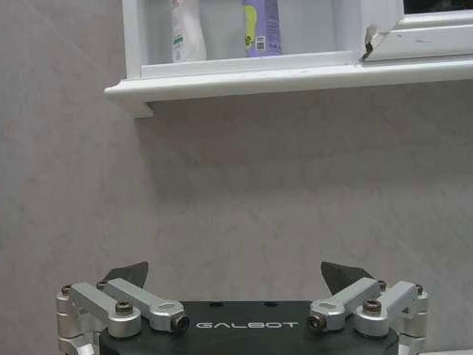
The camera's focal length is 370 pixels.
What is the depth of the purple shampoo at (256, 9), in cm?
45.7
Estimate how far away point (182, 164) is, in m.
0.538
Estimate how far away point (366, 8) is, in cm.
41.8
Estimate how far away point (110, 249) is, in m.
0.541
